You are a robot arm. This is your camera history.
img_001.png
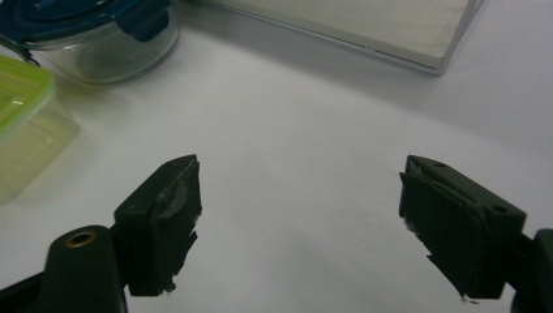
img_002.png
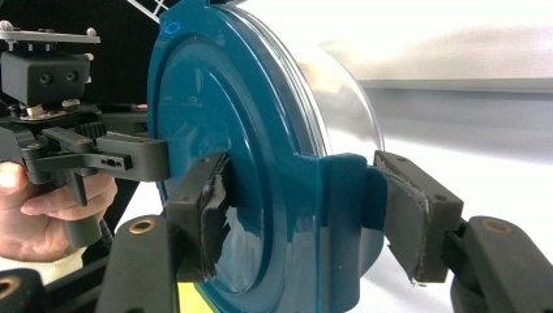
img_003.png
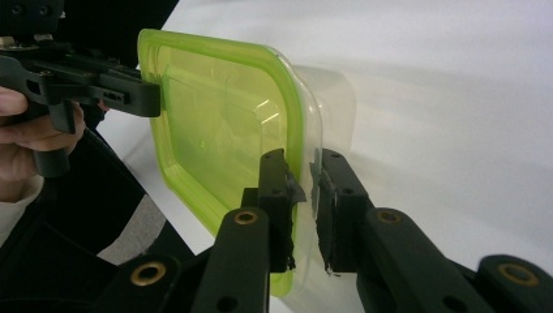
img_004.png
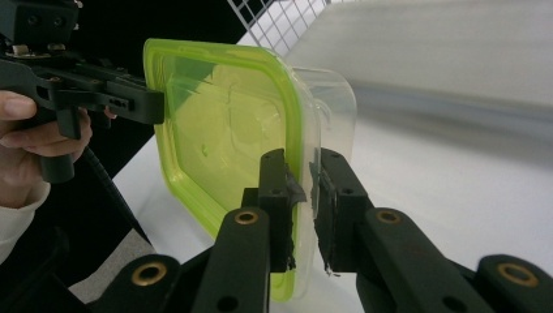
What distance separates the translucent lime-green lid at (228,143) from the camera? Roughly 0.179 m.
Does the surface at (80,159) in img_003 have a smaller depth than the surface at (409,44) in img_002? No.
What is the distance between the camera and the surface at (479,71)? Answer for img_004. Roughly 0.252 m.
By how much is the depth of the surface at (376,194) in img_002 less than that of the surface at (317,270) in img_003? 0.078 m.
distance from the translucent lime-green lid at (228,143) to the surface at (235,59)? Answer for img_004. Roughly 0.067 m.
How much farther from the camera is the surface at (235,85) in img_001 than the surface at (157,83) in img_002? 0.083 m.
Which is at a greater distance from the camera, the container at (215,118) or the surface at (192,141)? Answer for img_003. The surface at (192,141).
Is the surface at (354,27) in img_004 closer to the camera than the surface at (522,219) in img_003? No.
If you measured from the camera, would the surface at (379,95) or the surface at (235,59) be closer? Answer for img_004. The surface at (235,59).
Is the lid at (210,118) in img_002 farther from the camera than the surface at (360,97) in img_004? No.
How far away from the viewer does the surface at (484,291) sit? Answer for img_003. Roughly 0.055 m.
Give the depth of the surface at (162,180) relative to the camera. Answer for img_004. Roughly 0.436 m.
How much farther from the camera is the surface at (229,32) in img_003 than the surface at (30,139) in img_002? 0.180 m.
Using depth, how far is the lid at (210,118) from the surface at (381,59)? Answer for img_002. Roughly 0.181 m.
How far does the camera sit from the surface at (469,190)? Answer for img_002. Roughly 0.168 m.
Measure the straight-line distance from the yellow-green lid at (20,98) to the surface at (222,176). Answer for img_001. Roughly 0.155 m.
